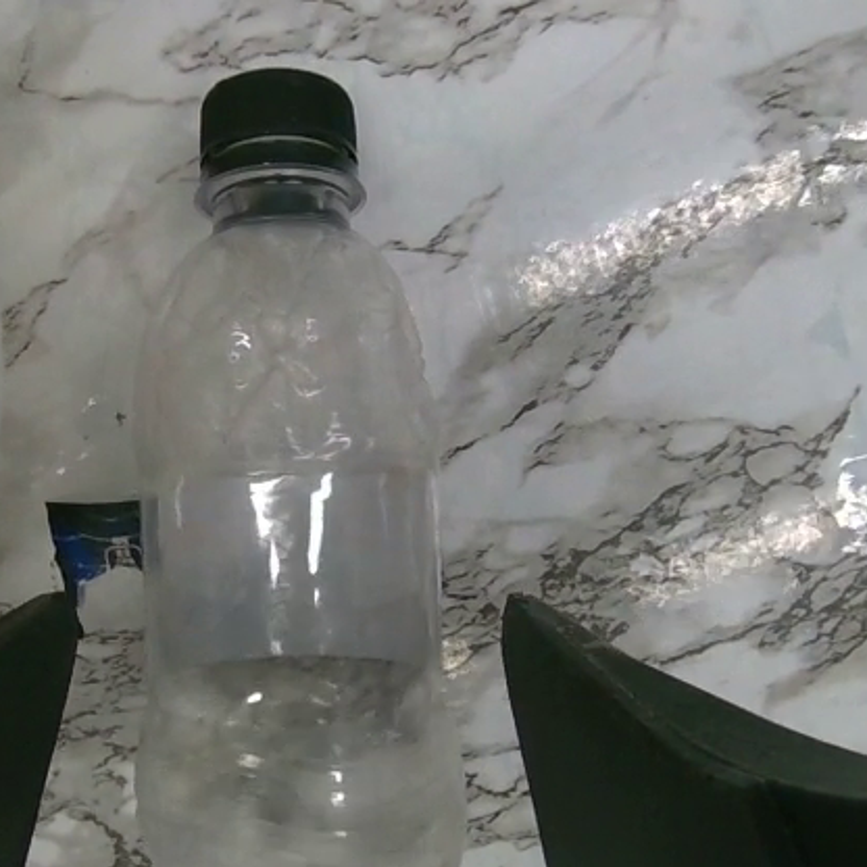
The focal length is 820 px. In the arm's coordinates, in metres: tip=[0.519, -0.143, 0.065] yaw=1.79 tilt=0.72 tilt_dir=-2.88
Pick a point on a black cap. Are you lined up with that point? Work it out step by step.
Black cap: pixel (278, 121)
Going straight down, the gripper lands at: (285, 613)
Gap right in the image ≈ 0.000 m
Gap up in the image ≈ 0.087 m
Image right, in the arm's axes = (cos(yaw), sin(yaw)) = (cos(1.79), sin(1.79)) = (-0.217, 0.976)
Image up, in the arm's axes = (-sin(yaw), cos(yaw)) = (-0.976, -0.217)
Move = gap right × image right + gap up × image up = 0.000 × (-0.217, 0.976) + 0.087 × (-0.976, -0.217) = (-0.085, -0.019) m
New position = tip + move = (0.519, -0.143) + (-0.085, -0.019) = (0.434, -0.162) m
Distance to move = √((-0.085)² + (-0.019)²) = 0.087 m
Lined up (within 0.02 m)? 0.087 ≥ 0.02, so no
